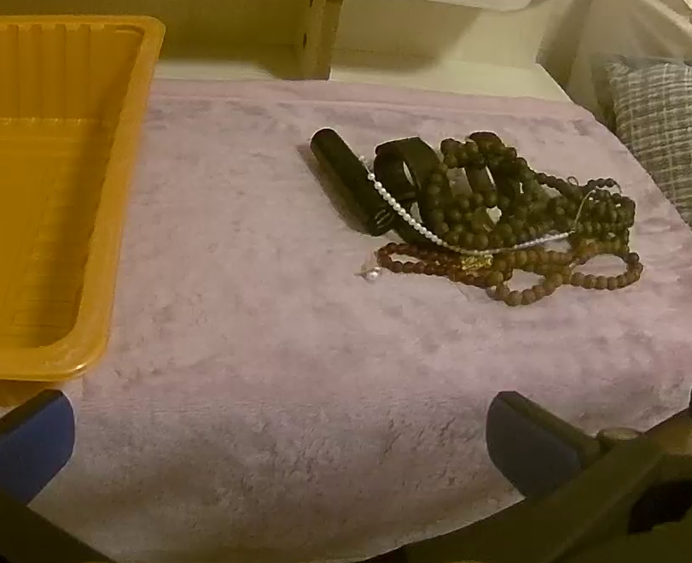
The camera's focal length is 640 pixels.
Prompt: Given the spot at pixel (322,200) and the spot at pixel (94,420), return the one closer to the camera.
Response: the spot at pixel (94,420)

Prompt: Given the spot at pixel (164,319) and the spot at pixel (479,85), return the one closer to the camera.
Response: the spot at pixel (164,319)

Prompt: Would you say the spot at pixel (397,320) lies more than 0.17 metres from where the camera is?
Response: yes

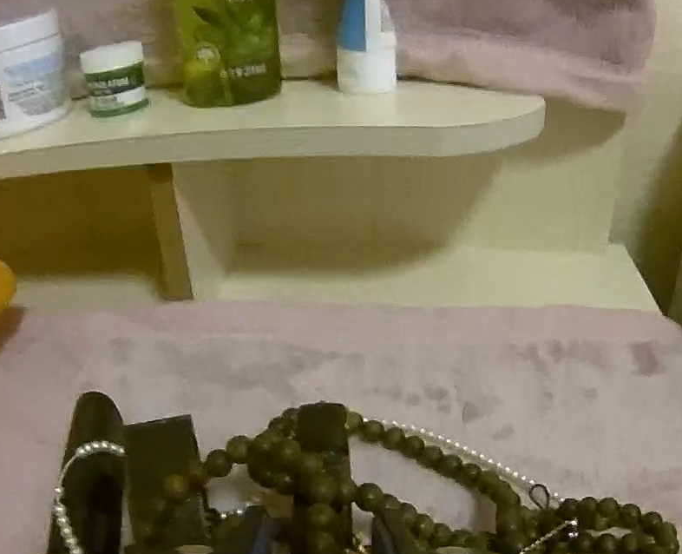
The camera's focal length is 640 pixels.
Prompt: Given the spot at pixel (375,85) and the spot at pixel (659,134), return the one closer to the camera.
Response: the spot at pixel (375,85)

Prompt: Given the spot at pixel (5,12) and the spot at pixel (426,438), return the one closer to the camera.
Response: the spot at pixel (426,438)

Prompt: Would you say the spot at pixel (91,143) lies more than 0.6 metres from where the camera is?
Response: no

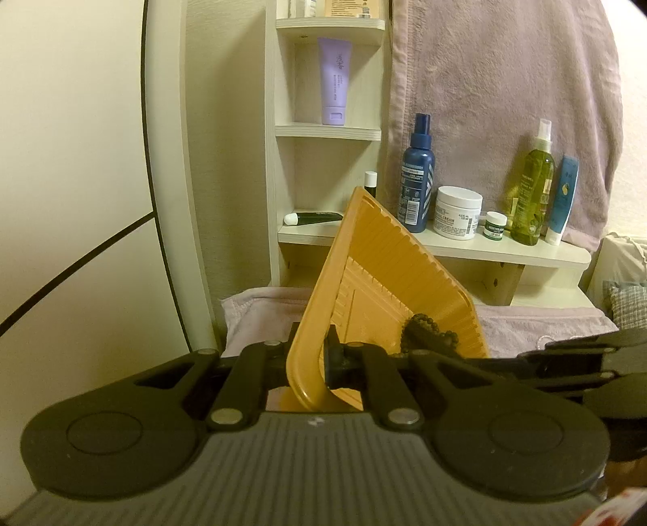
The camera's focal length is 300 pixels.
Prompt: Given the spot at pixel (163,171) and the spot at pixel (175,296), return the one closer to the camera.
Response: the spot at pixel (163,171)

Prompt: Given the spot at pixel (157,356) and the spot at pixel (121,64), return the one closer to the camera.
Response: the spot at pixel (121,64)

Prompt: Would you say the spot at pixel (180,270) lies more than 1 metre from where the camera is?
Response: no

